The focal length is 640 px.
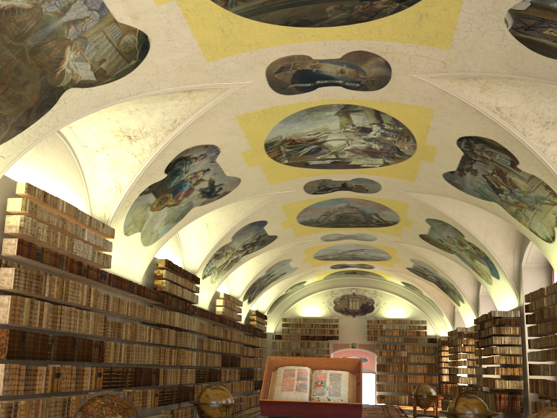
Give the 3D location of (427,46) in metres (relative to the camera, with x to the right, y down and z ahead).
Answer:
(2.55, -2.77, 11.20)

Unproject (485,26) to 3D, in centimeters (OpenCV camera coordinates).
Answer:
(318, -280, 1009)

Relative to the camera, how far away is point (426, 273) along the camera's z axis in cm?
3098

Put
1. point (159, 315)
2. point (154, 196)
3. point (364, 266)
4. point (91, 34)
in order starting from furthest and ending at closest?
point (364, 266), point (159, 315), point (154, 196), point (91, 34)

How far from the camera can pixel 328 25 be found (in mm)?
10959

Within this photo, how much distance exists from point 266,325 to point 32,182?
26.1 m

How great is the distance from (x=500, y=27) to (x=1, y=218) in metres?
8.79

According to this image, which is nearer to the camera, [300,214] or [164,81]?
[164,81]

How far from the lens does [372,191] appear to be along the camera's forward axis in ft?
67.5

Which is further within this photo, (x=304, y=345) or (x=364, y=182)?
(x=304, y=345)

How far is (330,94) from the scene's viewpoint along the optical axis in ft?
44.8

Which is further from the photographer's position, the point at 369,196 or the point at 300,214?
the point at 300,214

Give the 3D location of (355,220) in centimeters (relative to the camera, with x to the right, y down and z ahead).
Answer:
(295, 45, 2474)

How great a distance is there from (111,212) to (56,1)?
6643 millimetres

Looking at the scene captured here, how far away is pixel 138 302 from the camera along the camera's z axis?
17484 millimetres

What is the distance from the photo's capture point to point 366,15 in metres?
10.6

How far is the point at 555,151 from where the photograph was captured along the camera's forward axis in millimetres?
13046

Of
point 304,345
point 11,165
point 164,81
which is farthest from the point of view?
point 304,345

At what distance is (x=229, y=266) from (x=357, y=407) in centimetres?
1779

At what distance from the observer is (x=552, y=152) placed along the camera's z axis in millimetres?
13060

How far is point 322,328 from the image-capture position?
3858 centimetres

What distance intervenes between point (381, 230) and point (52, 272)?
1570 centimetres

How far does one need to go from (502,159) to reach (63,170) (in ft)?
31.4
